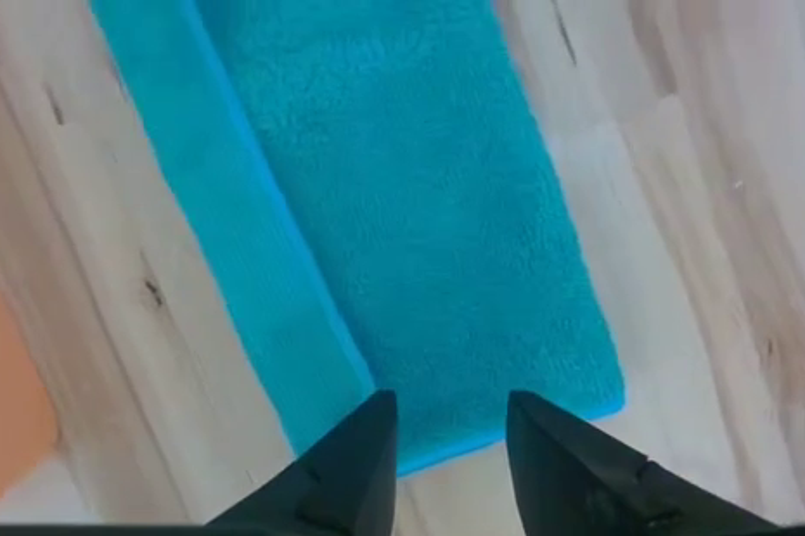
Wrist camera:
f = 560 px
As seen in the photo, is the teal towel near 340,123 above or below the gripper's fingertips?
Above.
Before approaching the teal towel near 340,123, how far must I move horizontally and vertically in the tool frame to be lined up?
Left by 32 millimetres, then up by 49 millimetres.
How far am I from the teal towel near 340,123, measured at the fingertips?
Roughly 127 millimetres.
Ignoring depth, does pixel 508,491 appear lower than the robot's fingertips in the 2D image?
Yes.
